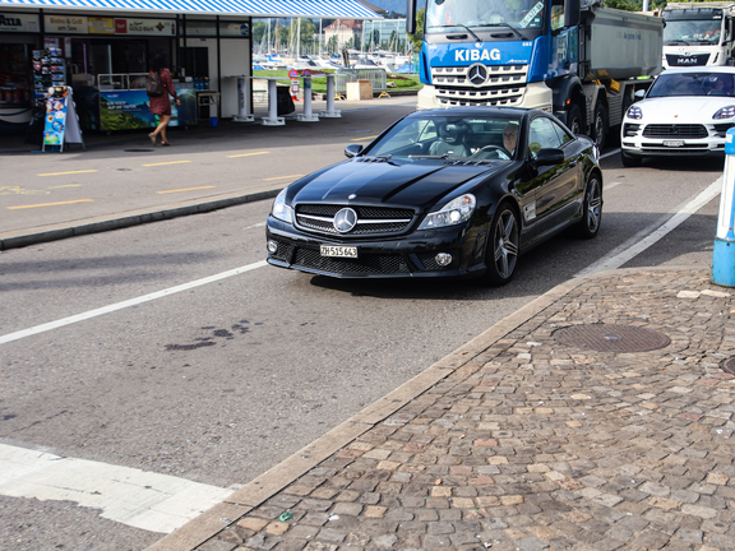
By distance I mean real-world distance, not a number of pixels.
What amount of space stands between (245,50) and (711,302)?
22789mm

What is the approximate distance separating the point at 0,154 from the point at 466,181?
13673 mm

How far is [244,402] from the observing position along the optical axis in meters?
5.30

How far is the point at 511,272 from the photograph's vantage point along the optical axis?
8239mm

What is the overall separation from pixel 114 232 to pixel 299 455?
748cm

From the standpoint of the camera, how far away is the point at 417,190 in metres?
7.73

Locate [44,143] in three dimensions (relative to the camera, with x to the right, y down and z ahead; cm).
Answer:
(-676, -276, 1924)

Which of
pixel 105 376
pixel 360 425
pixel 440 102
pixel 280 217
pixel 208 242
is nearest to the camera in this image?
pixel 360 425

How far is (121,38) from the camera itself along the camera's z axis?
24.7m

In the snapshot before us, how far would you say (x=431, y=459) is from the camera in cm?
423

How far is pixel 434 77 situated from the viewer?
17.5 meters

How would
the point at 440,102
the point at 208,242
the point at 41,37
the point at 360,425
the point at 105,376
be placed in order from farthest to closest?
1. the point at 41,37
2. the point at 440,102
3. the point at 208,242
4. the point at 105,376
5. the point at 360,425

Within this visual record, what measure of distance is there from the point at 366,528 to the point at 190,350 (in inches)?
118

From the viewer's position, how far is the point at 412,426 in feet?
15.2

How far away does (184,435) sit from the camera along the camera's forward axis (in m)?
4.81

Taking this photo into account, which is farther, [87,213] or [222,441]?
[87,213]

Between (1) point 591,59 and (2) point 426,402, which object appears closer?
(2) point 426,402

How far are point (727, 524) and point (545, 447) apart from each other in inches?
38.8

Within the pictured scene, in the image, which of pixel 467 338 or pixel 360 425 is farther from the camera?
pixel 467 338

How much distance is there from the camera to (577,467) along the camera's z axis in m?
4.13

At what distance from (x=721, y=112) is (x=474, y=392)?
42.7 feet

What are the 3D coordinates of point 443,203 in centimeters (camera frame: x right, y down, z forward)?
(62, -59, 755)

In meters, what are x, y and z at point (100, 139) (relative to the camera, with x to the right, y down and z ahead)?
(-6.47, -3.29, 22.27)
